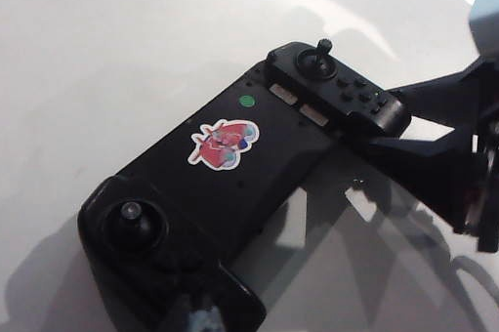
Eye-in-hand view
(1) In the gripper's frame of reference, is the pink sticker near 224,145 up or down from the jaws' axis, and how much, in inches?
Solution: down by 2.3
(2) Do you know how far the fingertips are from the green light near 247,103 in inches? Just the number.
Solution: 8.2
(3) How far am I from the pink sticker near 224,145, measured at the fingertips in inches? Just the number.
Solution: 7.0
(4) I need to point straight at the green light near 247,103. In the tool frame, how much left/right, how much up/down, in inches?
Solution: right by 0.6 / down by 1.8
